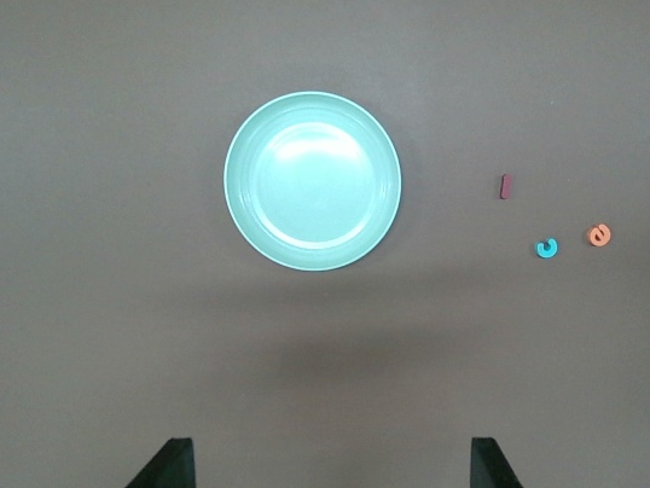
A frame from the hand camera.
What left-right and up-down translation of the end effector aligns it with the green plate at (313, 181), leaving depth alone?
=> left 49 mm, up 132 mm
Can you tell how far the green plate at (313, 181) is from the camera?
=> 542 mm
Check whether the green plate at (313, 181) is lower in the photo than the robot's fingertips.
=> no
